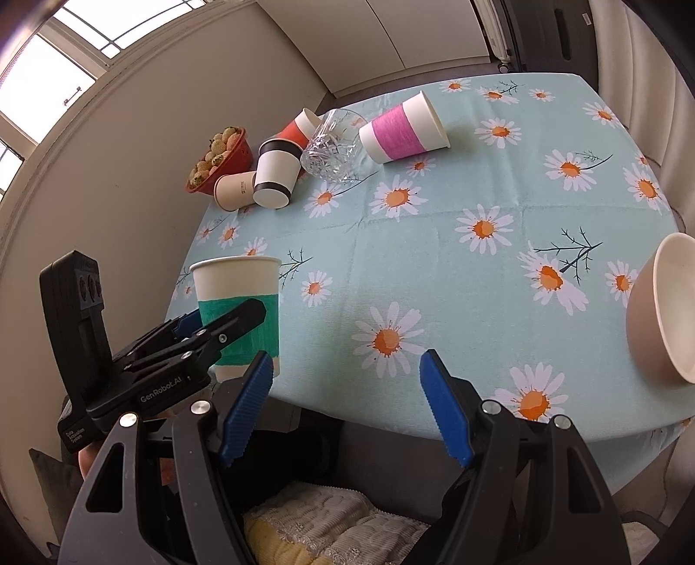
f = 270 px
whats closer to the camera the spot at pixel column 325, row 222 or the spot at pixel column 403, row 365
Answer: the spot at pixel column 403, row 365
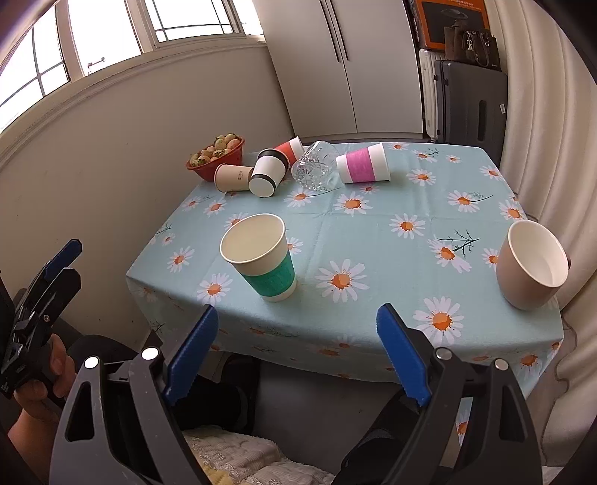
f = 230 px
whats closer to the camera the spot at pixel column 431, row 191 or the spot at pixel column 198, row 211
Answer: the spot at pixel column 431, row 191
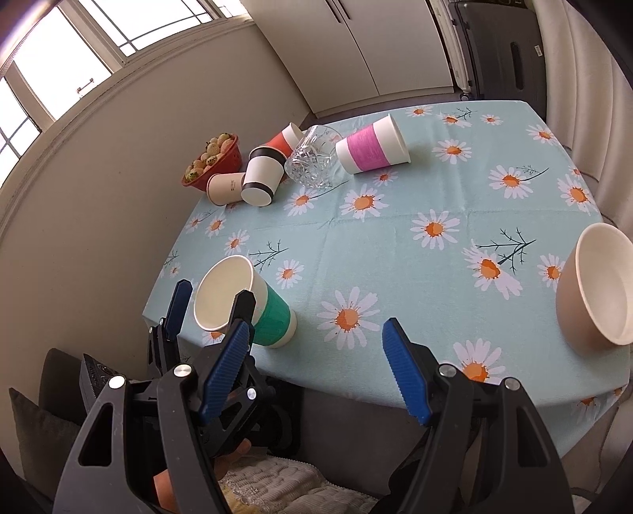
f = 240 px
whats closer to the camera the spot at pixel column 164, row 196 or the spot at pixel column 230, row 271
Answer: the spot at pixel column 230, row 271
